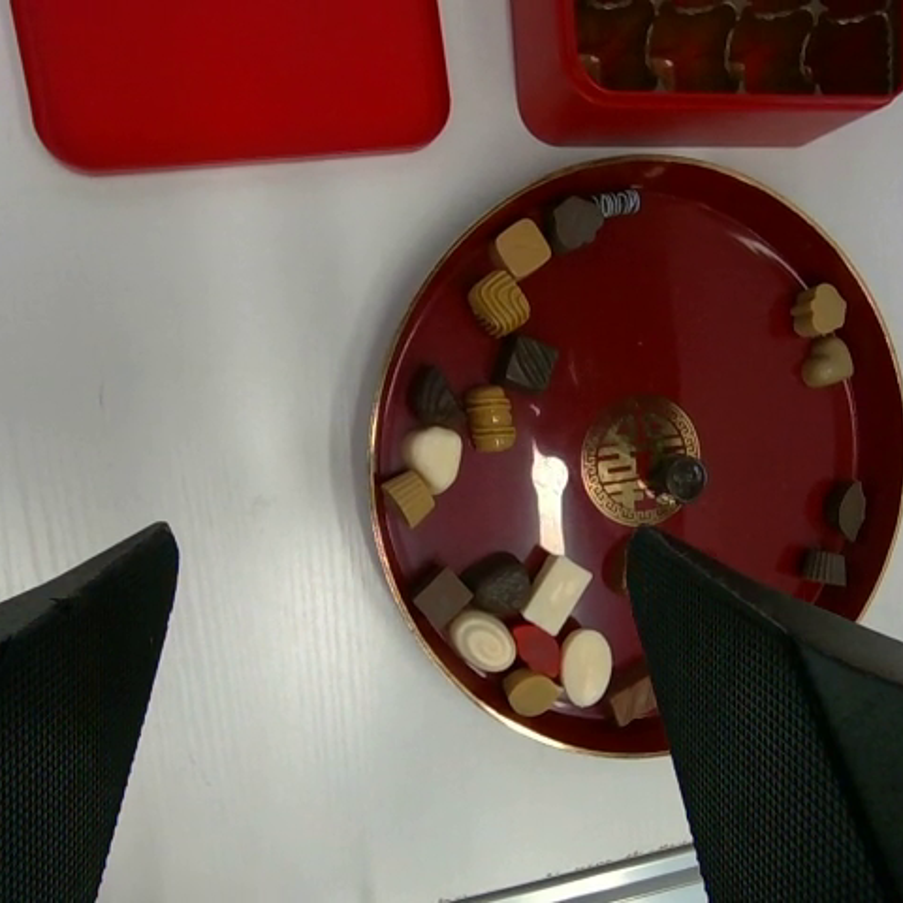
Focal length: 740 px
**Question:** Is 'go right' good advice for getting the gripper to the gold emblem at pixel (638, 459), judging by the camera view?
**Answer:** yes

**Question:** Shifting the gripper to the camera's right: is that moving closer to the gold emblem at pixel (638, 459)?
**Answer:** yes

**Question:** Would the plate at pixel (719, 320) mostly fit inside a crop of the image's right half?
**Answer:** yes

